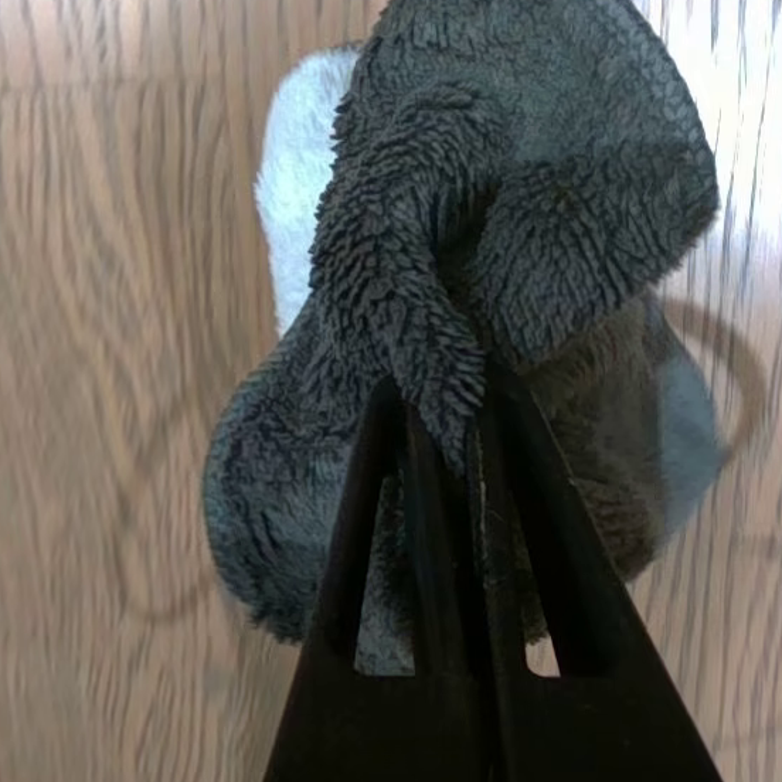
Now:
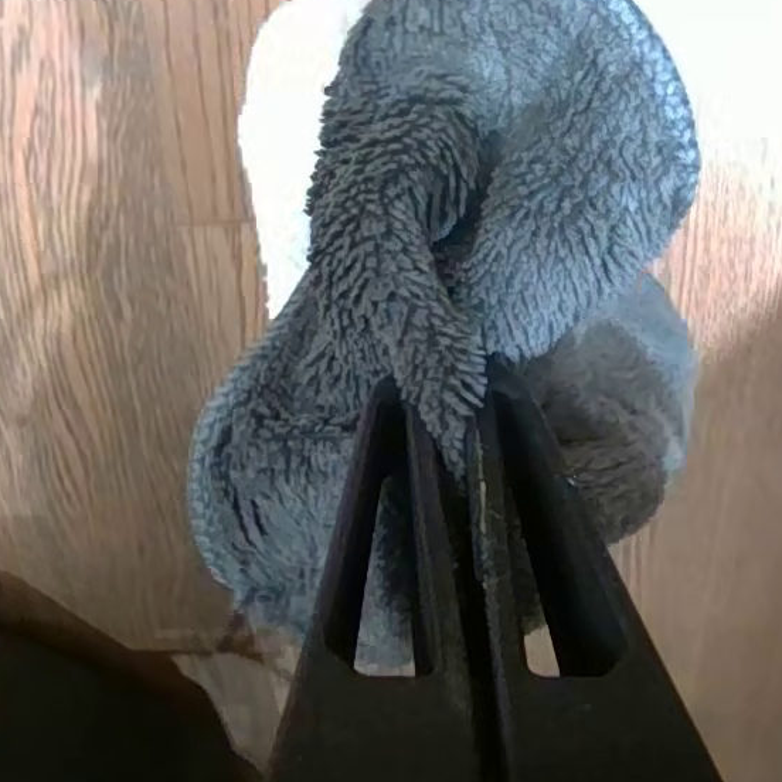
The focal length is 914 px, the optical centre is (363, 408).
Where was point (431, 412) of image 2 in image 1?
moved
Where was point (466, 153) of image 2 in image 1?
moved
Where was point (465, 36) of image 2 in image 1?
moved
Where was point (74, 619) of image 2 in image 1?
out of view
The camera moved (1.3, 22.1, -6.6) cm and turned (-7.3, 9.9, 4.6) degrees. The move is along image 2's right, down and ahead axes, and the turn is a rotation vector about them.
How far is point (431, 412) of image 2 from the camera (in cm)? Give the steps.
In image 1: it moved, so can't triangulate
Depth ~ 11.1 cm
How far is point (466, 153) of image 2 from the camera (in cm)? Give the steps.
In image 1: it moved, so can't triangulate
Depth ~ 12.6 cm
